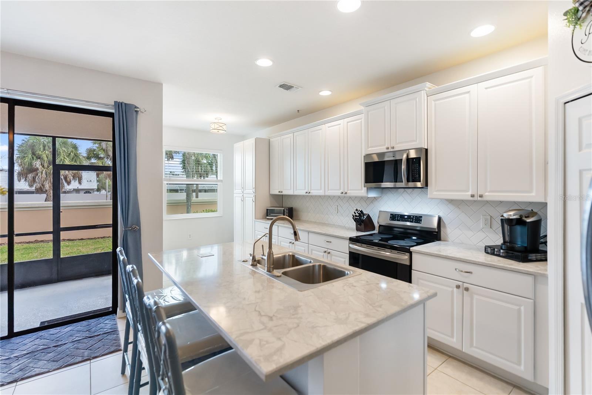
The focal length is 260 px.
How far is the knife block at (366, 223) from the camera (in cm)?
356.1
